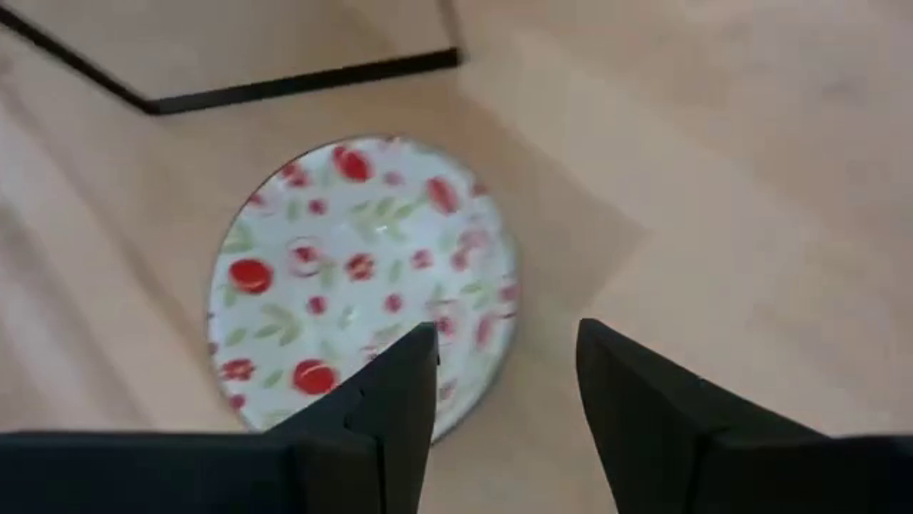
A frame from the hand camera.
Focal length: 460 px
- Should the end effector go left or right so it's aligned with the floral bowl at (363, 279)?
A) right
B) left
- B) left
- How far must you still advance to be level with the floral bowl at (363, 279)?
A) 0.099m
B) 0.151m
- A) 0.099m
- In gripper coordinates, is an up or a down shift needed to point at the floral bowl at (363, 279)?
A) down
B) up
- A) down
